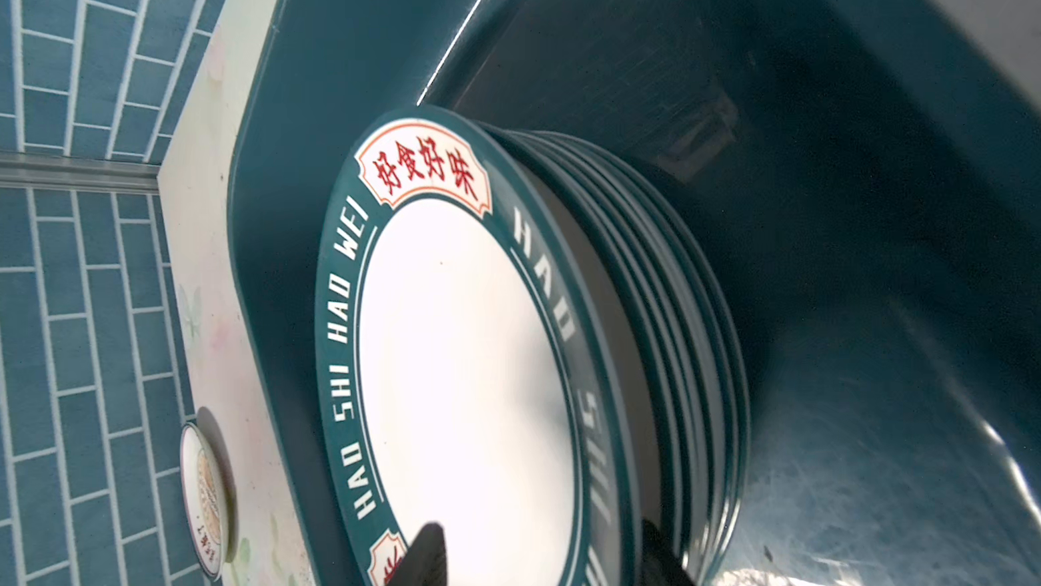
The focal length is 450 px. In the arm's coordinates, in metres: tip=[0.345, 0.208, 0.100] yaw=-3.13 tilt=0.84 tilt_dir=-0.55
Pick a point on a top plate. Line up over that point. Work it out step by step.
Top plate: pixel (467, 378)
Going straight down, the gripper lands at: (562, 518)
Offset right in the picture ≈ -0.048 m
Offset up in the picture ≈ 0.021 m
Picture right, in the arm's axes = (cos(yaw), sin(yaw)) = (cos(-3.13), sin(-3.13)) = (-1.000, -0.012)
Picture up, in the arm's axes = (-sin(yaw), cos(yaw)) = (0.012, -1.000)
Move = offset right · picture right + offset up · picture up = -0.048 · (-1.000, -0.012) + 0.021 · (0.012, -1.000) = (0.048, -0.020) m
Goal = tip + move = (0.345, 0.208) + (0.048, -0.020) = (0.393, 0.188) m
Length of the move = √(0.048² + (-0.020)²) = 0.052 m
Lined up before moving (within 0.02 m)? 0.052 ≥ 0.02, so no
